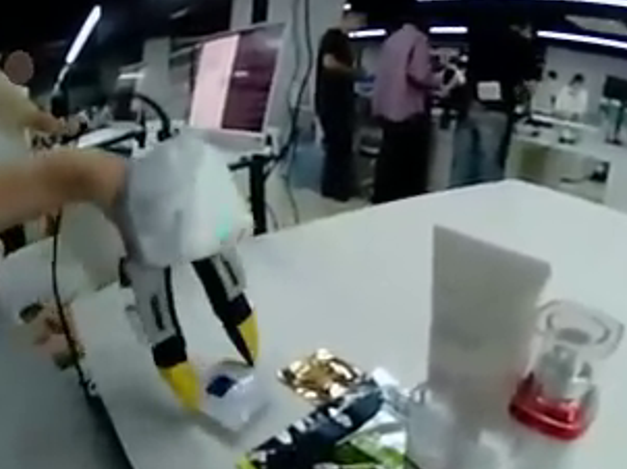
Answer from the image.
(1) Which of the surface at (x=497, y=407) and the surface at (x=214, y=308) is at the greater distance from the camera? Reply in plain English.
Solution: The more distant is the surface at (x=214, y=308).
(2) Using depth, how far is the surface at (x=214, y=308) from the surface at (x=617, y=34)? Reply in plain English.
Solution: Approximately 529.7 cm.
(3) Give the depth of the surface at (x=457, y=19) relative to the camera. Reply in plain English.
Solution: The depth is 442.7 cm.
(4) Guess how far the surface at (x=617, y=34) is from the lens. Reply in plain English.
Solution: Roughly 371.6 cm from the viewpoint.
(5) So how far away from us is the surface at (x=528, y=285) in this picture? Reply in plain English.
Solution: Depth: 16.3 cm.
